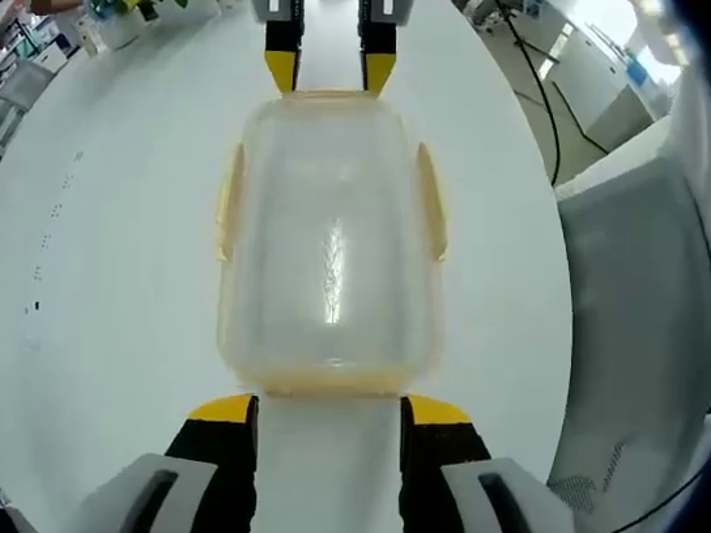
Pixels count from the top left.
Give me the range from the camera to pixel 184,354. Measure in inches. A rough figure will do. 7 in
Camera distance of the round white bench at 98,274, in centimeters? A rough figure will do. 18 cm
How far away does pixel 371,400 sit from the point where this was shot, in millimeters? 180 mm
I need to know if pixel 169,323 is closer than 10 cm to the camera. Nope
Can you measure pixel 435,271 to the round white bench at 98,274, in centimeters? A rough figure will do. 31 cm
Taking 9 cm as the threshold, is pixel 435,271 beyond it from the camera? Yep
